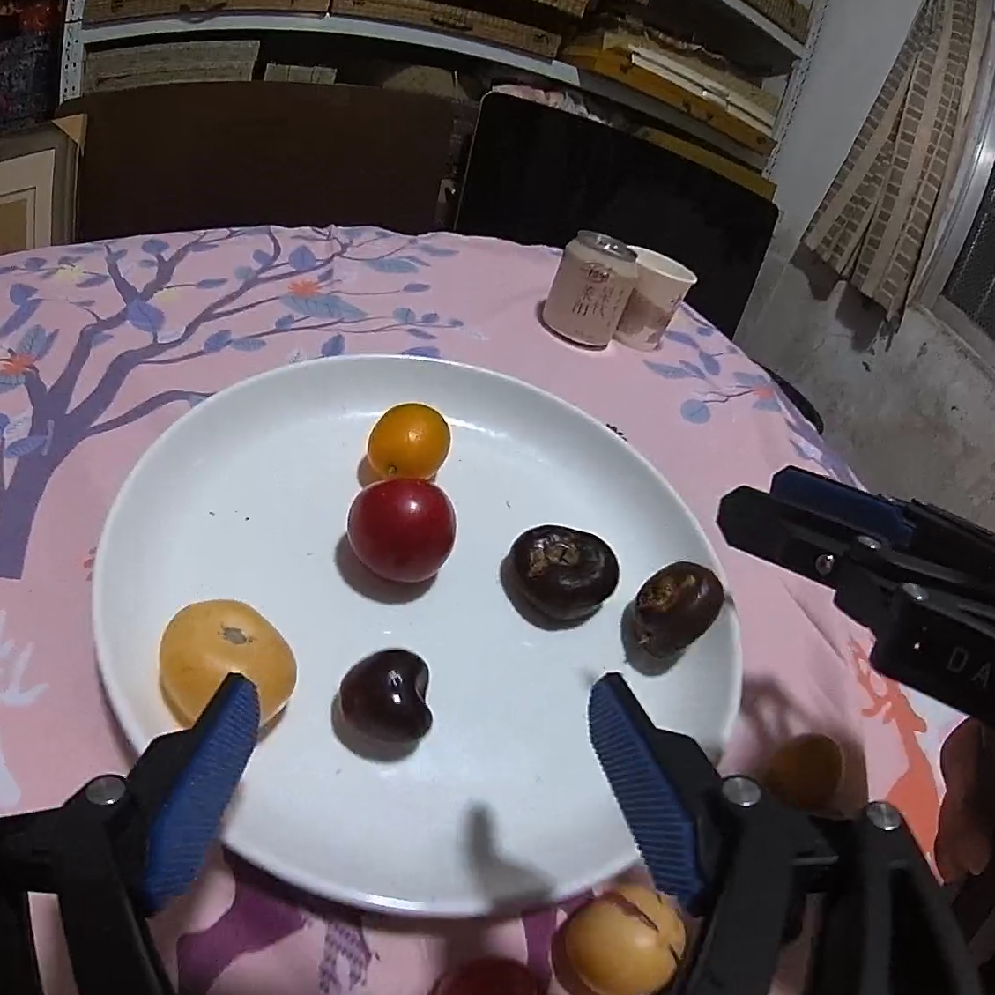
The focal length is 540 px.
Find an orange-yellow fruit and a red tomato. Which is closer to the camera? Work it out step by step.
Orange-yellow fruit: at (408, 442), depth: about 23.1 cm
Red tomato: at (397, 523), depth: about 19.5 cm
Depths: 19.5 < 23.1
Closer: red tomato
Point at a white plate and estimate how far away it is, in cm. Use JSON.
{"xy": [501, 813], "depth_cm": 16.3}
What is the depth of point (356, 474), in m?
0.252
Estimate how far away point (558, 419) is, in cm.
27.7
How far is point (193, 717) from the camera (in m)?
0.146
